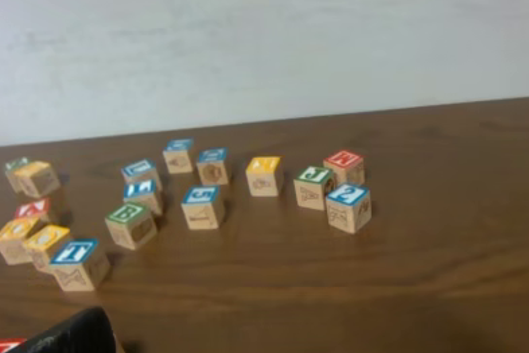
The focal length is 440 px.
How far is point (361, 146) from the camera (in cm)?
53.1
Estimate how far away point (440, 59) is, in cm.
58.5
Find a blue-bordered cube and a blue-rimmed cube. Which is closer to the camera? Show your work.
Blue-bordered cube: pixel (177, 151), depth: about 50.4 cm
Blue-rimmed cube: pixel (203, 209), depth: about 40.4 cm
Comparison: 40.4 < 50.4
Closer to the camera: blue-rimmed cube
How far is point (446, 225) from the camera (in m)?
0.38
